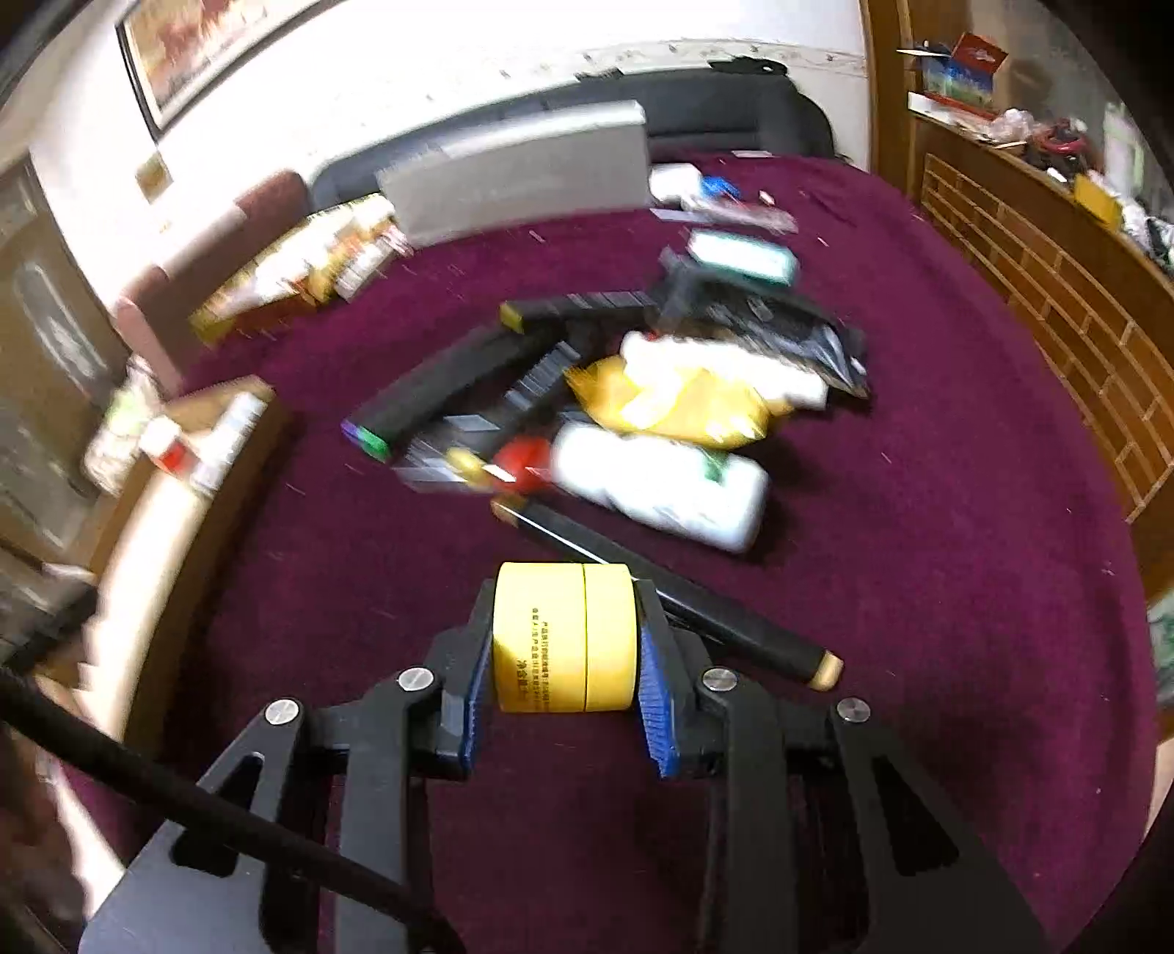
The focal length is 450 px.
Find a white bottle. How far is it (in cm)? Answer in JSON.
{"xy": [661, 485], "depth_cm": 16.2}
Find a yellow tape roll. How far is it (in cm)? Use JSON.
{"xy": [566, 639], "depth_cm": 9.8}
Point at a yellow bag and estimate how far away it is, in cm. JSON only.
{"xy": [683, 404], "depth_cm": 16.3}
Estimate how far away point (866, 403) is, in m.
0.199
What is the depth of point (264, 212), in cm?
119.4
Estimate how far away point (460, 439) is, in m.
0.215
